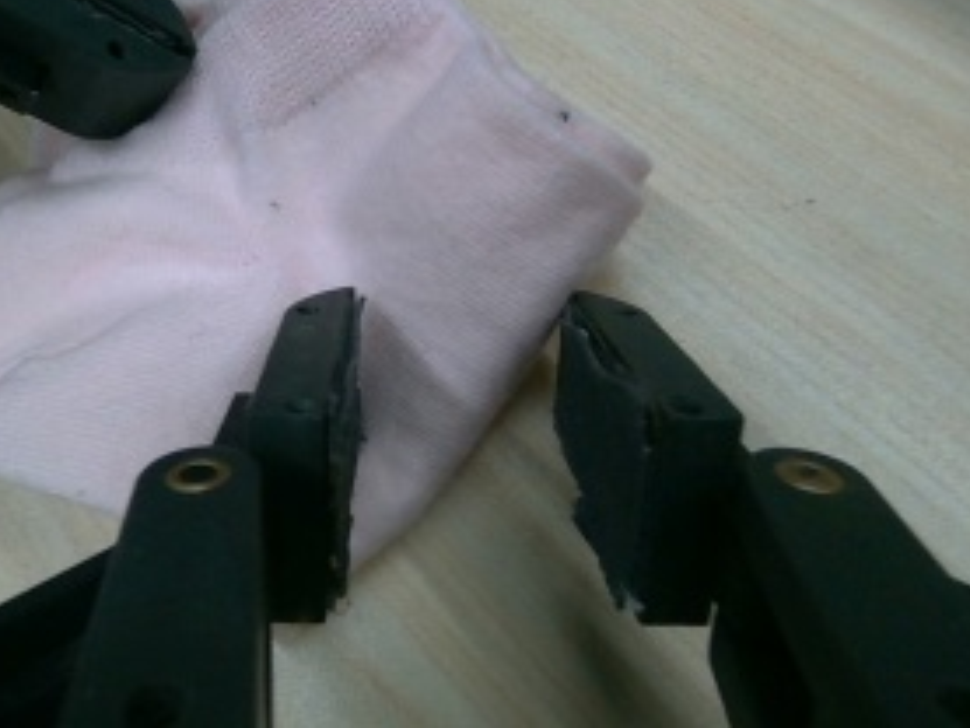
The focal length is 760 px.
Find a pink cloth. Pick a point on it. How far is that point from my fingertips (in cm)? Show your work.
Where the fingertips would meet: at (454, 352), depth ≈ 11.2 cm
Pink cloth: at (355, 159), depth ≈ 10.0 cm
Ahead = object depth − fingertip depth = 10.0 − 11.2 = -1.2 cm
Right of the fingertips ≈ -1.4 cm
Down from the fingertips ≈ -2.6 cm
Total distance = √(ahead² + right² + down²) = √((-1.2)² + (-1.4)² + (-2.6)²) = 3.2 cm
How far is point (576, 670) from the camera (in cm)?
10.0
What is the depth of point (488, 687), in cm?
10.1
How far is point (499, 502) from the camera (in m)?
0.109
